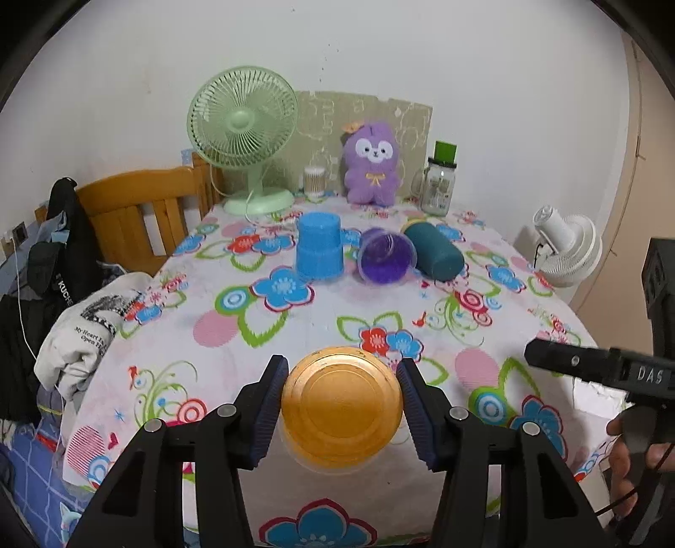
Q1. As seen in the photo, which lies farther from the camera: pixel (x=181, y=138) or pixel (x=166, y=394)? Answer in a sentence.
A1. Pixel (x=181, y=138) is deeper.

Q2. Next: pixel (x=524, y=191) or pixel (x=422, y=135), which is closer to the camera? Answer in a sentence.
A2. I'd say pixel (x=422, y=135).

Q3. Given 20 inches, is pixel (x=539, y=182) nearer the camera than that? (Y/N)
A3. N.

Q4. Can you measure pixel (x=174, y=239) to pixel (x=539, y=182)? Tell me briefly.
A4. About 49.6 inches.

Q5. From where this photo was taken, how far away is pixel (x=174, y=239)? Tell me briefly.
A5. 26.9 inches from the camera.

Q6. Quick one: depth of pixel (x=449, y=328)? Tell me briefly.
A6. Depth: 11.5 inches.

